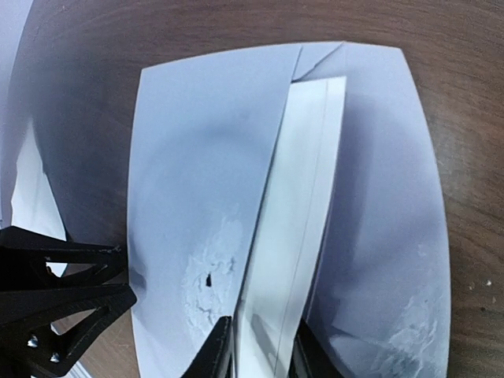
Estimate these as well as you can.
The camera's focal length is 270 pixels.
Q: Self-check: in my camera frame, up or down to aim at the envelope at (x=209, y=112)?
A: Shift up.
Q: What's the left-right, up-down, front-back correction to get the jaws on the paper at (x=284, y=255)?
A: To get to the paper at (x=284, y=255): 0.9 cm right, 2.5 cm up and 1.6 cm forward.
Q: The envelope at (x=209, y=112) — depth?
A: Roughly 11.2 cm.
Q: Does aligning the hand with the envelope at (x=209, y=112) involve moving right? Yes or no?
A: no
